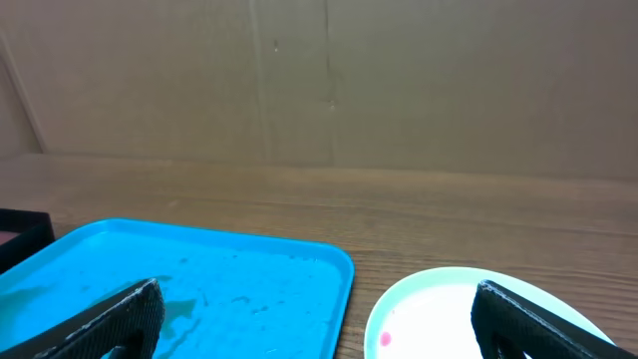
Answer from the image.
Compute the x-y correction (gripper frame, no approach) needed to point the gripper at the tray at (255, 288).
69 millimeters left; 190 millimeters down.
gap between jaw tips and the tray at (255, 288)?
286 millimeters.
